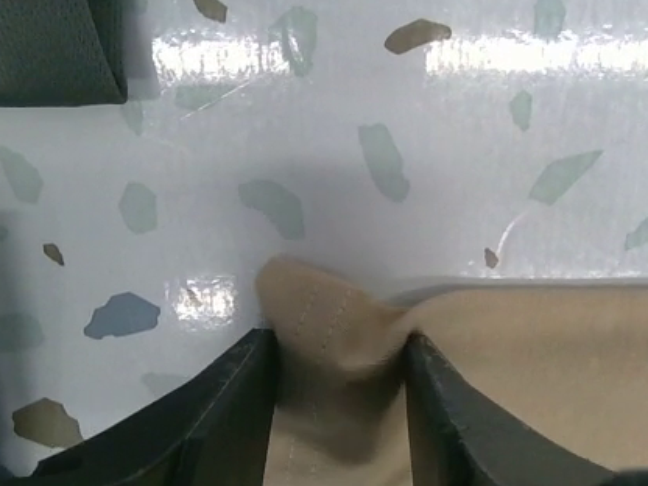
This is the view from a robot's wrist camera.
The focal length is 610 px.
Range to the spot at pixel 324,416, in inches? 6.0 in
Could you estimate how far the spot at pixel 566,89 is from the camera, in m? 0.130 m
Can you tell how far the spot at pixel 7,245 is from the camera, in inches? 5.9 in
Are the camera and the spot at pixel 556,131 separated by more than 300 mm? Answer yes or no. No
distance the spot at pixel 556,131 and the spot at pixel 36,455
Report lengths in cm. 15.6 cm
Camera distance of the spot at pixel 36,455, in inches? 6.6 in
